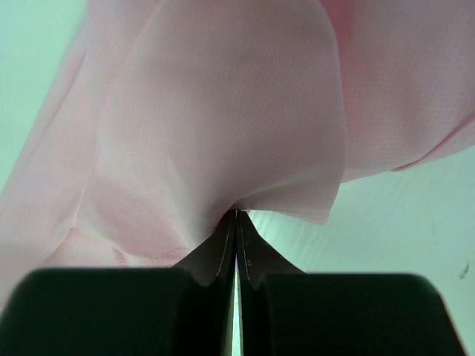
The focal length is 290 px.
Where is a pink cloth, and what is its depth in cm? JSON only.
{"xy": [188, 110], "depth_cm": 12.9}
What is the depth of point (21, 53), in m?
0.142
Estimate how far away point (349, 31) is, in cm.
10.3
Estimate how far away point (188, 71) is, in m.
0.120
